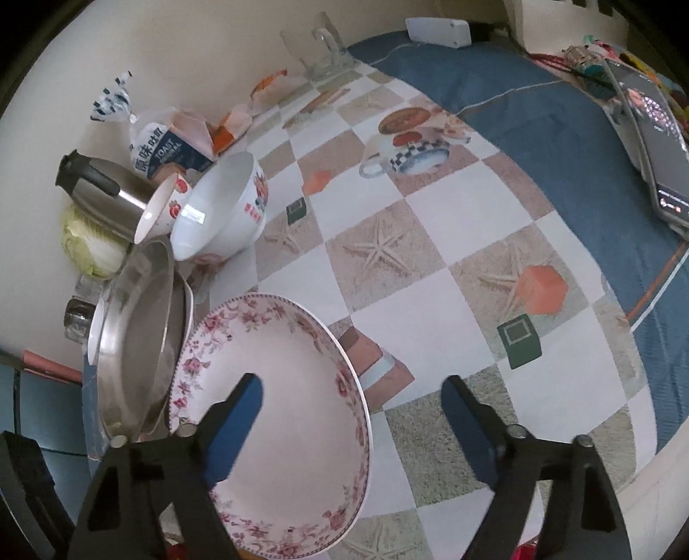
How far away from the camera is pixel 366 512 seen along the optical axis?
0.120 metres

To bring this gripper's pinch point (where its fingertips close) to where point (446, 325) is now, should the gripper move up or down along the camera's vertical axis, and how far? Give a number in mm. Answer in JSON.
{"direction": "up", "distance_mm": 24}

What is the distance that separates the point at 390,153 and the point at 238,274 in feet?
0.565

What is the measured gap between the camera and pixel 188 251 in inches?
8.24

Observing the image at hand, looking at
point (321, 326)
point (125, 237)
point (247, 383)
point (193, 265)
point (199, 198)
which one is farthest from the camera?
point (125, 237)

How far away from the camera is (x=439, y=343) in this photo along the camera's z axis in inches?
5.40

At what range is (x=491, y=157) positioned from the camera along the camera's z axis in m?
0.153

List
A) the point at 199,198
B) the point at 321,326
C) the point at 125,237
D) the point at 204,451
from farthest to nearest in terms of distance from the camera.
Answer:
the point at 125,237
the point at 199,198
the point at 321,326
the point at 204,451

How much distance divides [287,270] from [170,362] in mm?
120

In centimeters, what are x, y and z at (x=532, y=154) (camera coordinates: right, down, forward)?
(13.7, -11.2, 13.9)

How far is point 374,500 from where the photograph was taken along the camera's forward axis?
12.2 centimetres

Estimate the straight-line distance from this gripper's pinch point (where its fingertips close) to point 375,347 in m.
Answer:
0.029

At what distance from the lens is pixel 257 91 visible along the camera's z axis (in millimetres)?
328

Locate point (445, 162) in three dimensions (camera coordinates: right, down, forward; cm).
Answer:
(7.2, -10.6, 16.9)

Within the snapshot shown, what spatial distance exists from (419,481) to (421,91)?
0.338m

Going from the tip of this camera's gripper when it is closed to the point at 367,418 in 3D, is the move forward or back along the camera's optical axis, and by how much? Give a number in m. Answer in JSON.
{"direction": "back", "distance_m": 0.021}

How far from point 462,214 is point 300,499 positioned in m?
0.210

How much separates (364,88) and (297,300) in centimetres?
28.1

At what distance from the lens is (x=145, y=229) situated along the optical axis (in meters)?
0.294

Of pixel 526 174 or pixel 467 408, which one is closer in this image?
pixel 467 408

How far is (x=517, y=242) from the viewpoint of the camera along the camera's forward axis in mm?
131

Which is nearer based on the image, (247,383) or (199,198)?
(247,383)

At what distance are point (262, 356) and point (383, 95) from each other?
29.4cm

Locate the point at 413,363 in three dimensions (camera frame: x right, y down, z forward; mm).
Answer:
(35, 33, 140)

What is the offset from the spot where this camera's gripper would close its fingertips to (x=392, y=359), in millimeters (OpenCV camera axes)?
(23, -5, 16)

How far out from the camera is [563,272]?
11.4 centimetres
